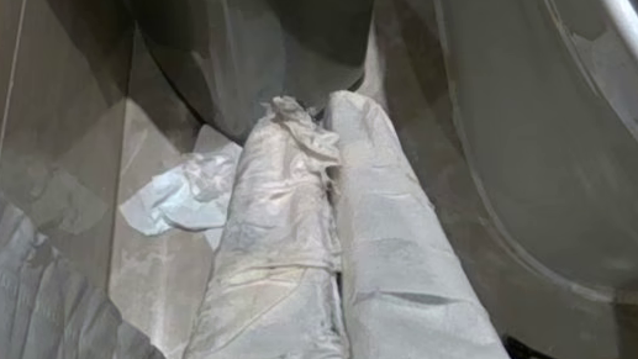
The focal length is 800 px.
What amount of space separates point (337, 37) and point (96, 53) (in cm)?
21.9

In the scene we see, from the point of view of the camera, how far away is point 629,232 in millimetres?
567

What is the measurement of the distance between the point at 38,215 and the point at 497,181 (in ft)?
1.34

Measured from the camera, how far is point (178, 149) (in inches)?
31.36

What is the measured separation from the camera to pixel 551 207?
0.68 meters

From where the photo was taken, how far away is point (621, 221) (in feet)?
1.85

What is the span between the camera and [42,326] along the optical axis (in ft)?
1.01

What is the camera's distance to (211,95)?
27.59 inches

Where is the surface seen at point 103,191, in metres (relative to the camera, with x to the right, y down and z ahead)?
(-0.201, 0.011, 0.732)

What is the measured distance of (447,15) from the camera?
834mm

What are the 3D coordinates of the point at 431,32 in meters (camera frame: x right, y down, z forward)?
(0.114, -0.154, 0.853)

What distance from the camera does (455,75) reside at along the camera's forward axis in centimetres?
81.6

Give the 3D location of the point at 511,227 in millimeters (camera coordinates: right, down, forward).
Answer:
(173, 43, 759)

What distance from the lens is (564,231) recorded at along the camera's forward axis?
26.98 inches

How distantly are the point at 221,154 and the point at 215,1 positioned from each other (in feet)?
0.82
